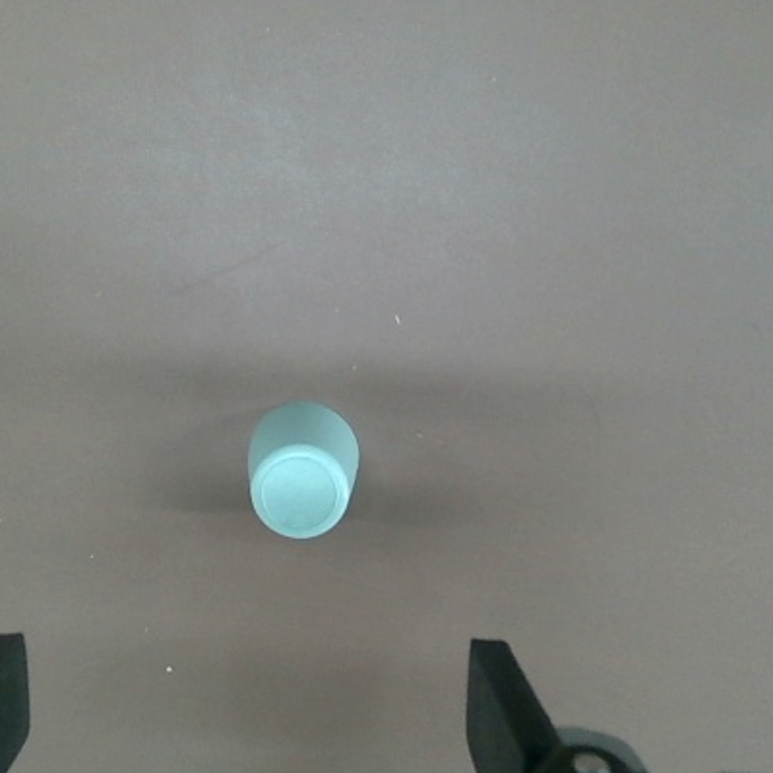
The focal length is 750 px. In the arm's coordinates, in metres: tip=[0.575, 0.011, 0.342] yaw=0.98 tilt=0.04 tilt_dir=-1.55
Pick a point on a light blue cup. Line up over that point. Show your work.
Light blue cup: at (303, 448)
Going straight down, the gripper lands at: (299, 405)
Error right in the image: about 0.004 m
Error up in the image: about -0.013 m
Image right, in the arm's axes = (cos(yaw), sin(yaw)) = (cos(0.98), sin(0.98)) = (0.557, 0.830)
Image up, in the arm's axes = (-sin(yaw), cos(yaw)) = (-0.830, 0.557)
Move = error right * image right + error up * image up = 0.004 * (0.557, 0.830) + (-0.013) * (-0.830, 0.557) = (0.013, -0.004) m
Goal = tip + move = (0.575, 0.011) + (0.013, -0.004) = (0.588, 0.007) m
Distance to move = sqrt(0.013^2 + (-0.004)^2) = 0.014 m
Lined up already (within 0.02 m)? 0.014 < 0.02, so yes
